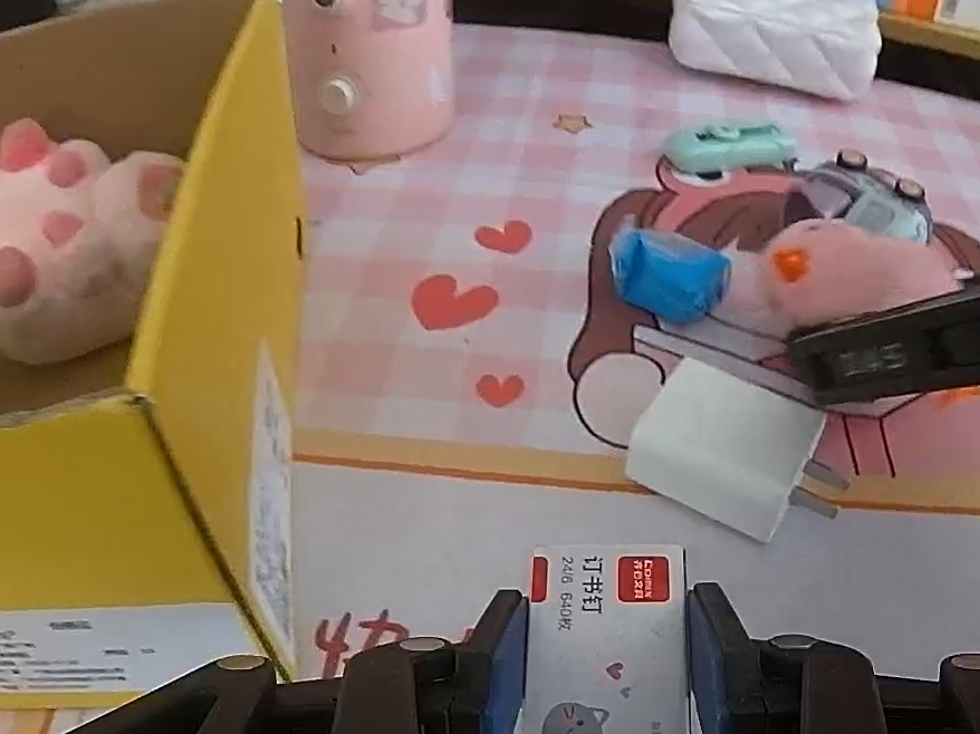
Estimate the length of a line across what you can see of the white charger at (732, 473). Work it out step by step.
Actual size: about 4.4 cm
Edge pixels: (712, 519), (770, 391)
Apparent size = sqrt((770 - 712)^2 + (519 - 391)^2) = 141 px
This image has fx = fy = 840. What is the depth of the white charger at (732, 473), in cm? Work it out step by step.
Depth = focal length * actual size / apparent size = 840 * 4.4 / 141 = 26.2 cm
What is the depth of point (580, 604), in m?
0.134
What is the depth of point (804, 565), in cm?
25.0
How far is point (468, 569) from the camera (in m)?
0.238
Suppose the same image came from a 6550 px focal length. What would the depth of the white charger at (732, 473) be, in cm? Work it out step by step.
Depth = focal length * actual size / apparent size = 6550 * 4.4 / 141 = 204.4 cm
